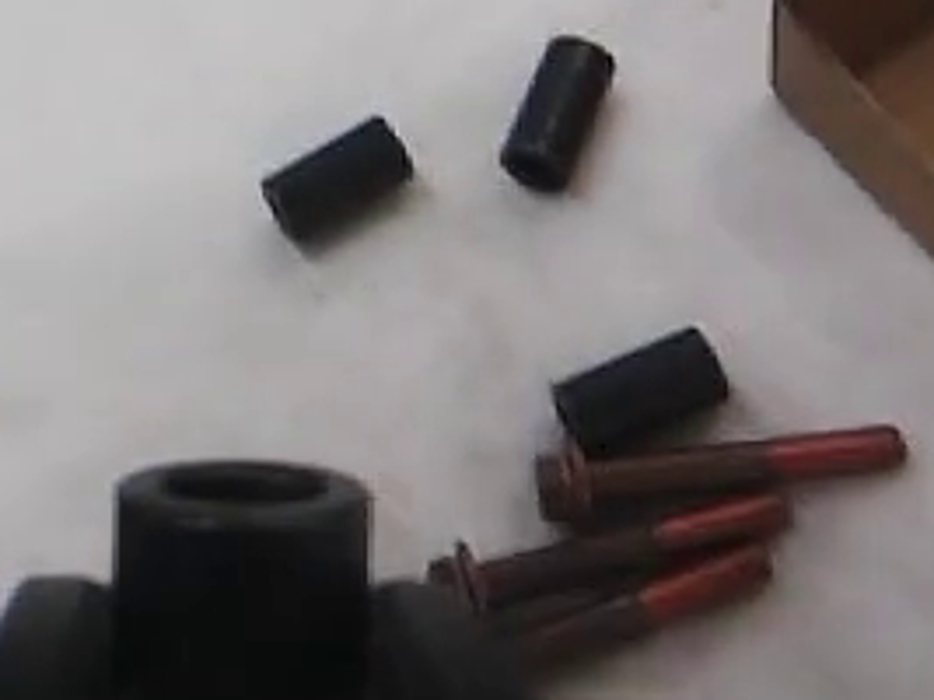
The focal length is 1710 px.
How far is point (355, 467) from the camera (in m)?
0.377
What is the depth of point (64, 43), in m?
0.459
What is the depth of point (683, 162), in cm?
39.9
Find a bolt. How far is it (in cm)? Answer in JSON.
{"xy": [582, 488], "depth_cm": 34.8}
